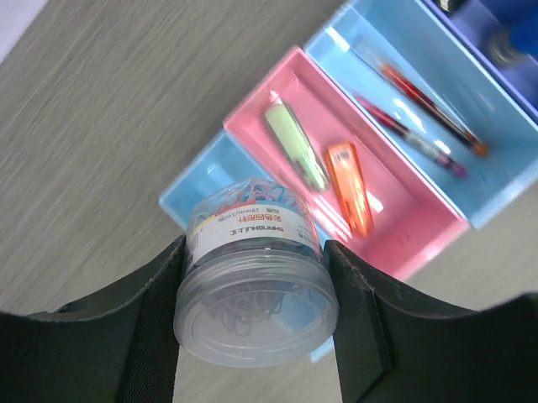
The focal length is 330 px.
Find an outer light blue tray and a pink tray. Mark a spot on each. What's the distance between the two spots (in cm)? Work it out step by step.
Outer light blue tray: pixel (404, 28), depth: about 24.4 cm
Pink tray: pixel (417, 224), depth: about 26.8 cm
Difference in the image plane: about 14.9 cm
Depth difference = 26.8 - 24.4 = 2.4 cm
Distance = sqrt(difference in the image plane^2 + depth difference^2) = sqrt(14.9^2 + 2.4^2) = 15.1 cm
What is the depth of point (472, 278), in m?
0.303
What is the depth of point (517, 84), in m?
0.273
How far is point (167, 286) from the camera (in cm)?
10.7
